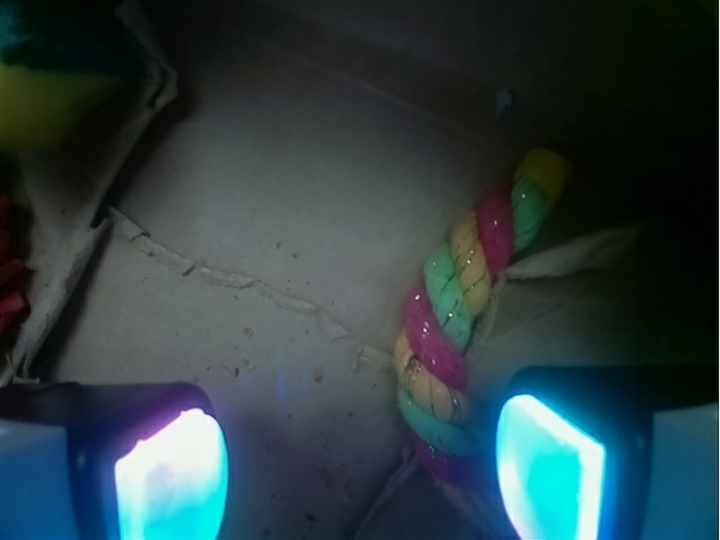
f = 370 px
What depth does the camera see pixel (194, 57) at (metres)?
Depth: 0.102 meters.
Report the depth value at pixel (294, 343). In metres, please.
Approximately 0.105 meters.
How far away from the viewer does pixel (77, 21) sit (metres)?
0.066 meters.
